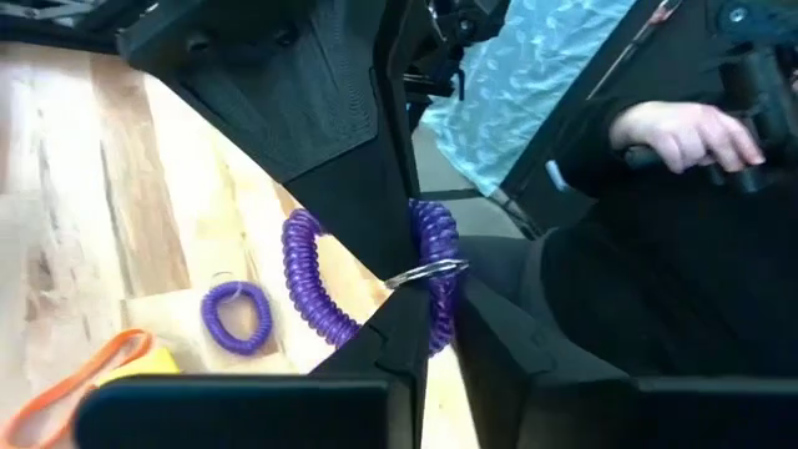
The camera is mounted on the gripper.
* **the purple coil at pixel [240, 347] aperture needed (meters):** 0.054
